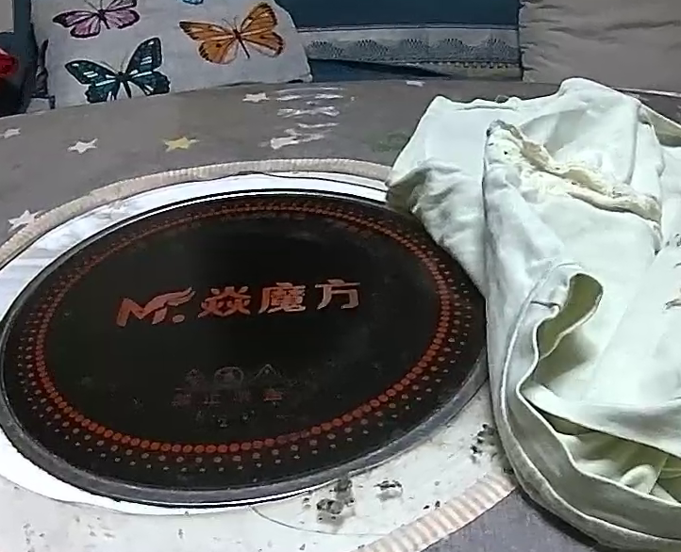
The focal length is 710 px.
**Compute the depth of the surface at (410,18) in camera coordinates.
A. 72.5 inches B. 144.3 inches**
A

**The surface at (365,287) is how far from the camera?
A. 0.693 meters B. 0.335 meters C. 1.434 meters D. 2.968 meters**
B

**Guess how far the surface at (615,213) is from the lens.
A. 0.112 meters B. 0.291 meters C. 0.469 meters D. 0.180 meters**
B

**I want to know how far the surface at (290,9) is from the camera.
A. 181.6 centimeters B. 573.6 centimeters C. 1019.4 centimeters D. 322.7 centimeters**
A

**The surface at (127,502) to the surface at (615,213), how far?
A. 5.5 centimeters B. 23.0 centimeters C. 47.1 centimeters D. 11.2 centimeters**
B

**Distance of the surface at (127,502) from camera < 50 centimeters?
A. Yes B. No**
A

